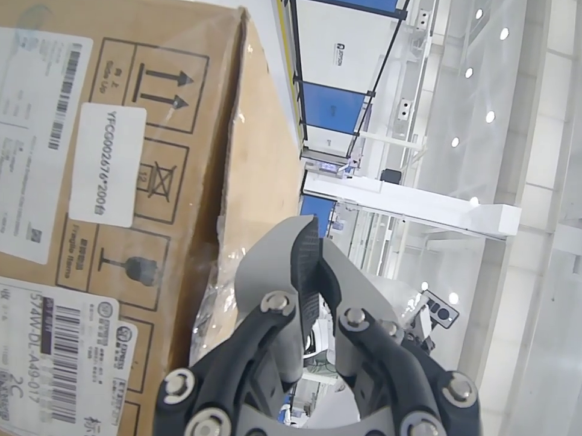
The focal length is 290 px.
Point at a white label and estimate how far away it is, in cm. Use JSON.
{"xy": [109, 140], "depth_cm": 11.3}
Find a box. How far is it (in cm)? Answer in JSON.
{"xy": [32, 74], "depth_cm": 11.3}
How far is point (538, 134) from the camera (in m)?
3.929
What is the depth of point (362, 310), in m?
0.090
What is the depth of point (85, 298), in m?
0.118
